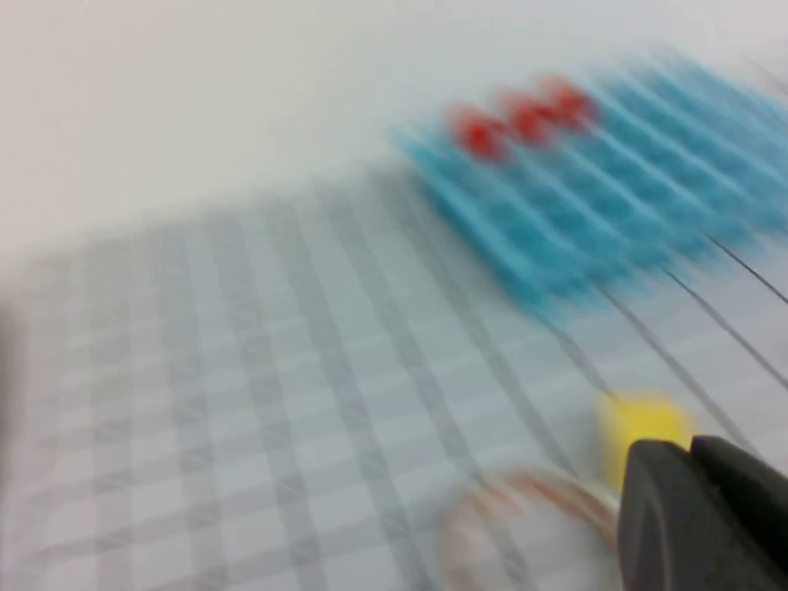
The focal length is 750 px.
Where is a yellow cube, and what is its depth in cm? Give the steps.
Position in the image: (640, 421)
Endpoints: (605, 443), (692, 433)
Apparent span = sqrt((692 - 605)^2 + (443 - 433)^2) = 88 px
Real span ≈ 4.0 cm
Distance = focal length * real span / apparent span = 750 * 4.0 / 88 = 34.1 cm
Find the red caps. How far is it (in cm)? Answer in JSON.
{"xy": [523, 117], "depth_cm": 52.0}
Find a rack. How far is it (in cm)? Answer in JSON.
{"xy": [616, 197], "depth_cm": 49.7}
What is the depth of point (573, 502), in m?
0.37
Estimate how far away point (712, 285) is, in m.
0.50
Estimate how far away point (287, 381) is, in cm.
46.8
